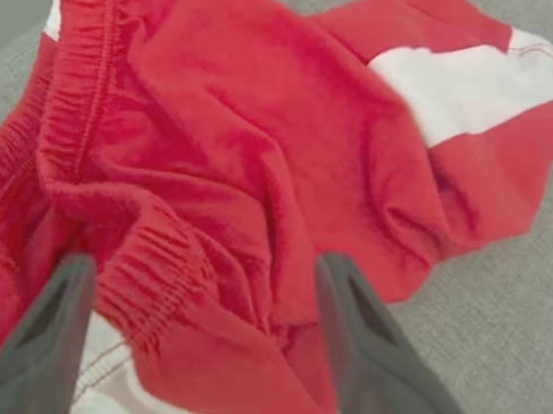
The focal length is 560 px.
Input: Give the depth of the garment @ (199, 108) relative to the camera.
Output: The depth is 167 mm.
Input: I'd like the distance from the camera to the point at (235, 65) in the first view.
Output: The depth is 184 mm.
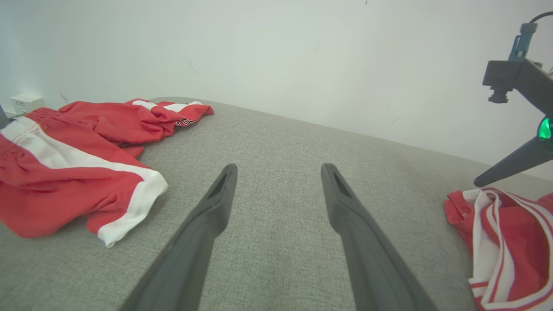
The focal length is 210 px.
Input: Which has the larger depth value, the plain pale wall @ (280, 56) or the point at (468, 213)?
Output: The farther one is the plain pale wall @ (280, 56).
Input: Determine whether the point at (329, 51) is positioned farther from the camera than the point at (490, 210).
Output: yes
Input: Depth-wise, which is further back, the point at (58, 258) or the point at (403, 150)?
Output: The point at (403, 150) is more distant.
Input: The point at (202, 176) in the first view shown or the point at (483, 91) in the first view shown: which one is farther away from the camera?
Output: The point at (483, 91) in the first view shown is more distant.
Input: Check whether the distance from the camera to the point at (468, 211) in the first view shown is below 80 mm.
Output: no
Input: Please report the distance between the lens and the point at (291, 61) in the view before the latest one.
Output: Approximately 193 mm.
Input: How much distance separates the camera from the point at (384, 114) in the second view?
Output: Maybe 574 mm.
